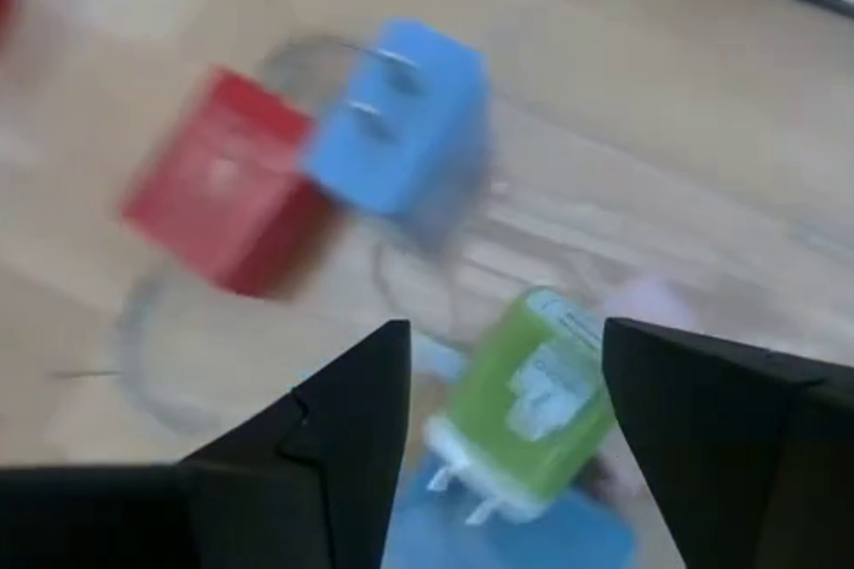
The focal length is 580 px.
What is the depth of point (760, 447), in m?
0.061
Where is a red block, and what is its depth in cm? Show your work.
Location: (224, 197)
Edges: (186, 261), (295, 110)
Apparent size = √((295 − 186)² + (261 − 110)²) = 186 px
Real size ≈ 5.1 cm
Distance from the camera = focal length × real size / apparent size = 580 × 5.1 / 186 = 15.9 cm
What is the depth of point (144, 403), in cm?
18.9
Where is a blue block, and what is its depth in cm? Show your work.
Location: (401, 109)
Edges: (365, 212), (470, 48)
Apparent size = √((470 − 365)² + (212 − 48)²) = 195 px
Real size ≈ 4.7 cm
Distance from the camera = focal length × real size / apparent size = 580 × 4.7 / 195 = 14.0 cm
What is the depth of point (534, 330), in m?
0.137
